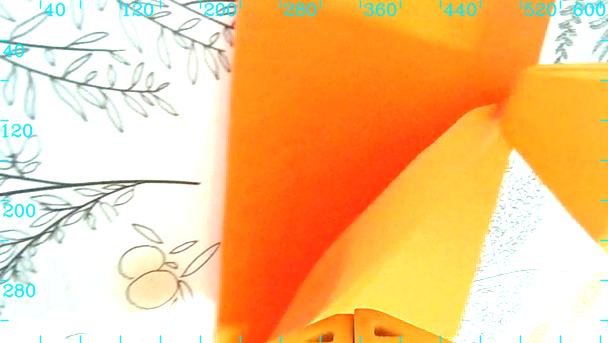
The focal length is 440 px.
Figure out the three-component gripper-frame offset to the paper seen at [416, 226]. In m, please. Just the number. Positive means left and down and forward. -0.019, -0.002, 0.040
